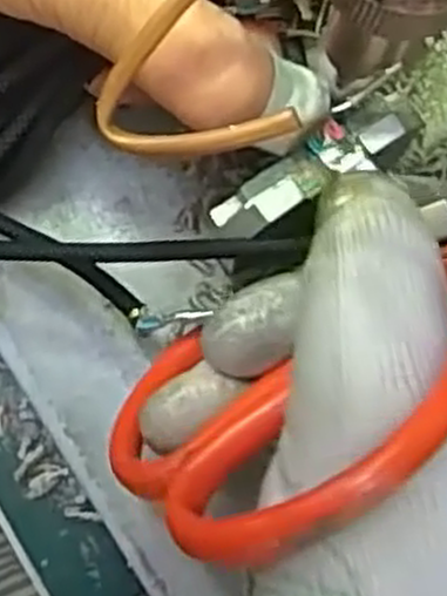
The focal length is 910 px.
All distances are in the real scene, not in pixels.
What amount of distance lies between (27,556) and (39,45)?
4.88 inches

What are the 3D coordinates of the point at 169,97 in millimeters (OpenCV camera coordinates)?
(-10, -37, 164)

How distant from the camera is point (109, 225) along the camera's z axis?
229 mm

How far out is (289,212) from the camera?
18.4 centimetres

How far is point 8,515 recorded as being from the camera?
0.233 m

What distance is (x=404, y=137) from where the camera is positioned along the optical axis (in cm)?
18.8

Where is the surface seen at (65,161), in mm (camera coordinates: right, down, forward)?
(-40, -35, 231)

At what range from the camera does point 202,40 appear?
6.37 inches

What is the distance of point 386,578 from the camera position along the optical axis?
138 millimetres

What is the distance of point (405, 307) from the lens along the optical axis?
0.151 meters

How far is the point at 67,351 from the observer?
8.80 inches

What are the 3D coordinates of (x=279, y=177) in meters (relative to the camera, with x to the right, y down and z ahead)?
(0.012, -0.025, 0.187)

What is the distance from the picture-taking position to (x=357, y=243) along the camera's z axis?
15.5cm
